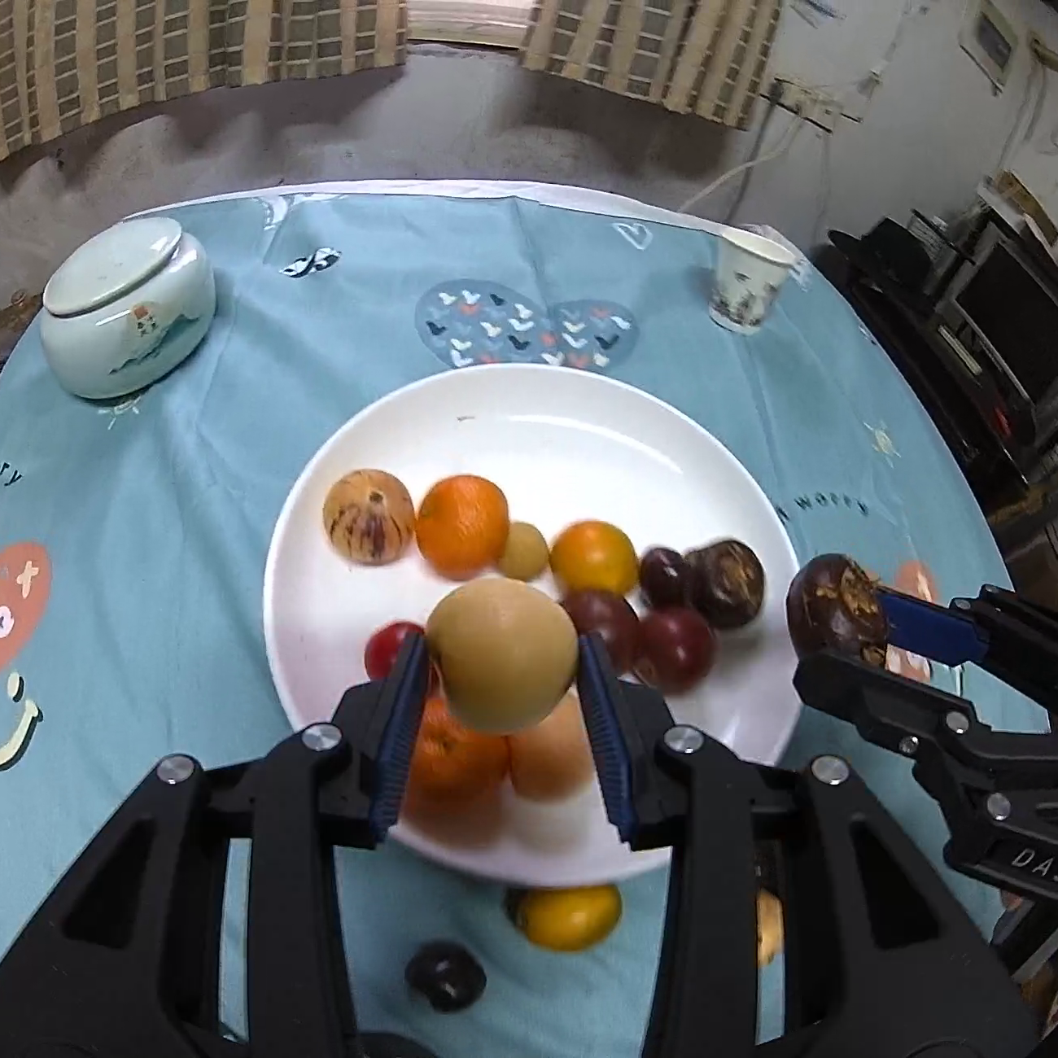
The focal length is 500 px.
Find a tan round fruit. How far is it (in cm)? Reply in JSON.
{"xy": [502, 640], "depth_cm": 10.8}
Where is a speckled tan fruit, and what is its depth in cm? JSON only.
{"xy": [367, 504], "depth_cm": 20.5}
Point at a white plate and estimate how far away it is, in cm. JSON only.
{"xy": [574, 446], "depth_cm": 27.7}
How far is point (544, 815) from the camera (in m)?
0.178
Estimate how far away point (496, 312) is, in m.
0.347
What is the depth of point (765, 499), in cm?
24.6
